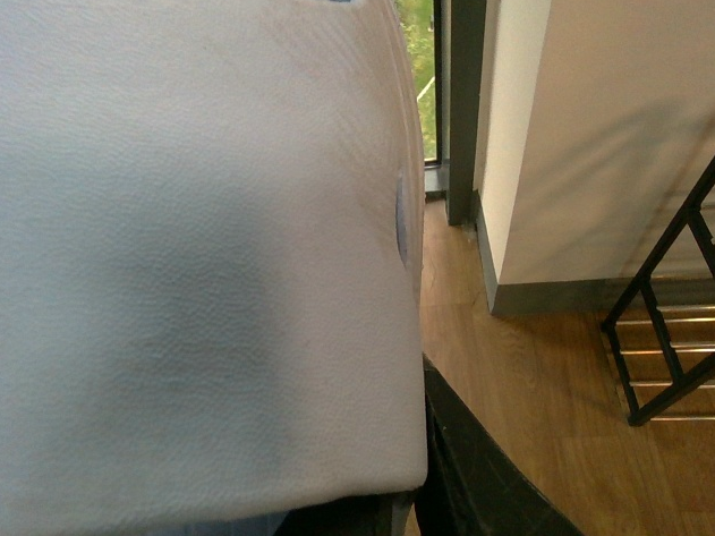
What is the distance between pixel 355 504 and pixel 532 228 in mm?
642

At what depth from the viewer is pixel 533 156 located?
550mm

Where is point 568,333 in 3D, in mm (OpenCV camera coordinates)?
(360, 113, 769)

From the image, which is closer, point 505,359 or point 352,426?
point 352,426

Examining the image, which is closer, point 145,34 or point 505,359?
point 145,34

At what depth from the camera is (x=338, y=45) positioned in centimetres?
6.5

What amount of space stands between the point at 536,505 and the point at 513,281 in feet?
2.351

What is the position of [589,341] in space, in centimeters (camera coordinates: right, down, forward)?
(39.0, 12.4, 75.5)

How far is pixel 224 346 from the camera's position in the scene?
2.27 inches

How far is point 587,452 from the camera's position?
656 millimetres

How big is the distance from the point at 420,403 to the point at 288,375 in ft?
0.085

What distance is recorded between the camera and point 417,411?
0.070 m

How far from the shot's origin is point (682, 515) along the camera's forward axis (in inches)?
23.55

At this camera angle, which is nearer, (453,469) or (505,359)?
(453,469)

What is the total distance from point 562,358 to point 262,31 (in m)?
0.790

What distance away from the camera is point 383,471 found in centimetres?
6.3

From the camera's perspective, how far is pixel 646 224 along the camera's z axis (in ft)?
2.058

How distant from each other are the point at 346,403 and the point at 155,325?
0.088 ft

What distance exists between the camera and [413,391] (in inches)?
2.76

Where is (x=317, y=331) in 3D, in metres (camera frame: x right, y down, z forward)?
(-0.005, 0.008, 0.060)

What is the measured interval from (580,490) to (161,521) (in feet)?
2.377
